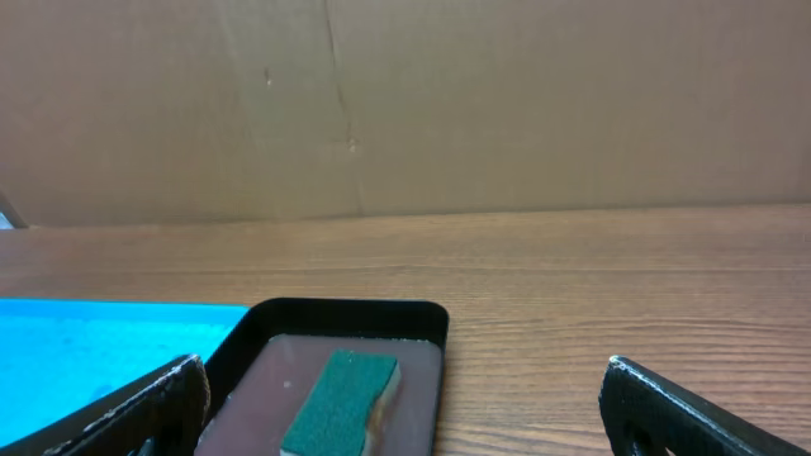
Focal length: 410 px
[request] In which direction and by how much should the end effector translate sideways to align with the basin near (254, 332)?
[reply] 138 millimetres left
[request] How far past the fingertips, in the pointing direction, is the basin near (254, 332)?
[reply] Roughly 231 millimetres
